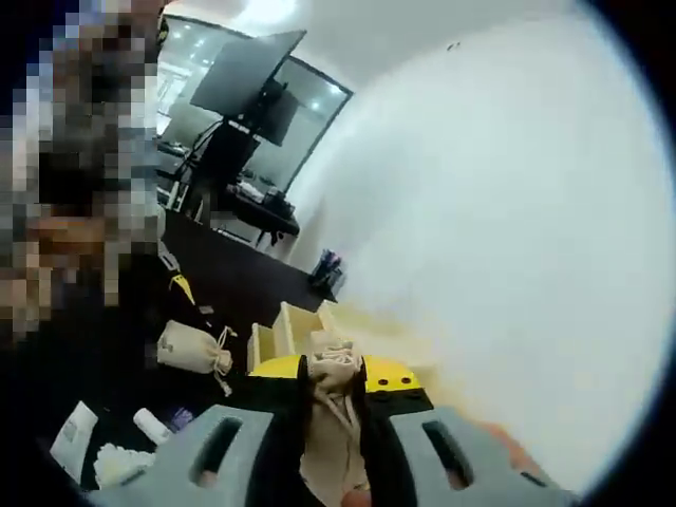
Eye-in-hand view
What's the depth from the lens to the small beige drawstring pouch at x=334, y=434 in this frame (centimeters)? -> 7.1 cm
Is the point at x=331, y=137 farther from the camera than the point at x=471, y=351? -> yes
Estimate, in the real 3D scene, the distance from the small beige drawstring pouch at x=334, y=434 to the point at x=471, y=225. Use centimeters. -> 51.2 cm
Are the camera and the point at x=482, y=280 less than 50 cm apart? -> yes
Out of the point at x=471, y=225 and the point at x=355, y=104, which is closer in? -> the point at x=471, y=225
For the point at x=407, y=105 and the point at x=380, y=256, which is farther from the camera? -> the point at x=407, y=105
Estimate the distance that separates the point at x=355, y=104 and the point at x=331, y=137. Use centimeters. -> 46.3 cm
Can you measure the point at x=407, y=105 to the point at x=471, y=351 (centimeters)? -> 119.3 cm
